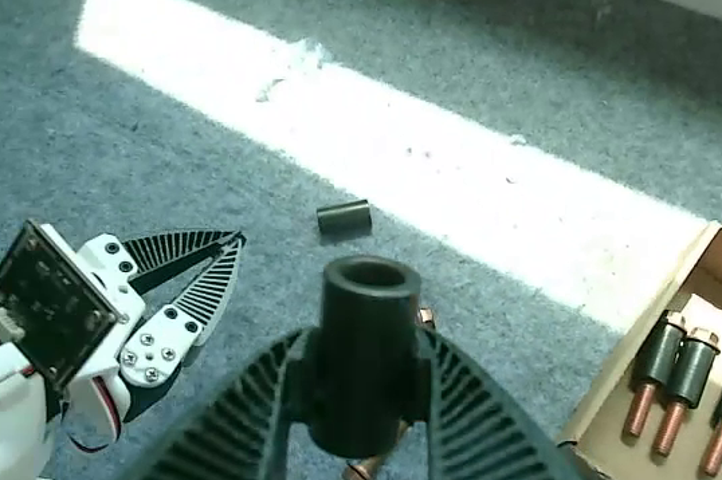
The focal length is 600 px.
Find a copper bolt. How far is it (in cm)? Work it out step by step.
Pixel: (677, 409)
Edge pixels: (659, 455), (680, 401)
Span in the image = √((680 - 659)² + (455 - 401)²) = 58 px
Real span ≈ 3.2 cm
Distance = focal length · real span / span in the image = 600 · 3.2 / 58 = 33.1 cm
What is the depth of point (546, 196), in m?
0.41
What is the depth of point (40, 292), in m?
0.21
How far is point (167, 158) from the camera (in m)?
0.43
